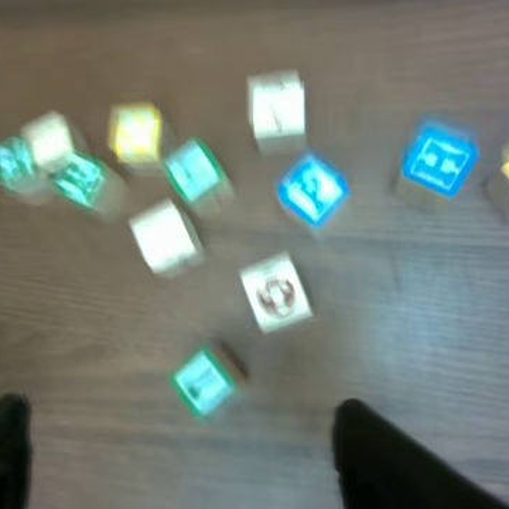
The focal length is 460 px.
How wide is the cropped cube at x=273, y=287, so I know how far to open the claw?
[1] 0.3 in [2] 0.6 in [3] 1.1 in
3
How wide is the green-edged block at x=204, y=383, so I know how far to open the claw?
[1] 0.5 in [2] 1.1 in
2
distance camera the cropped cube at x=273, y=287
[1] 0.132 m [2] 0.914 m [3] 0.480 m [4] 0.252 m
4
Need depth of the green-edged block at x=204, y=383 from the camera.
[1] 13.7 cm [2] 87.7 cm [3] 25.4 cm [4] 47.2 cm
3
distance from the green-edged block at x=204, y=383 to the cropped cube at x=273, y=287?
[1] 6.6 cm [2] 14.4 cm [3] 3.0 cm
1
